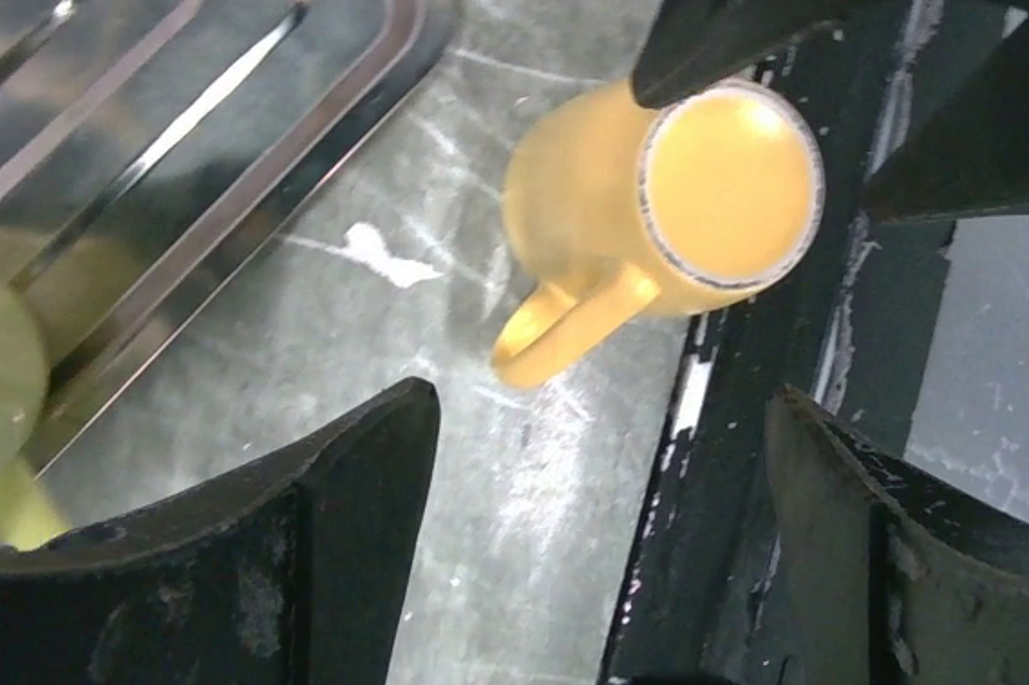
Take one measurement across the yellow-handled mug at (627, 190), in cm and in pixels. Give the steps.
True size: about 7.1 cm
Edge pixels: (587, 92), (679, 314)
Size in pixels = sqrt((679 - 587)^2 + (314 - 92)^2) = 240 px
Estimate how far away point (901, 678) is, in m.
0.073
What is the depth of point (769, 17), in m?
0.128
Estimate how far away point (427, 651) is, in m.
0.290
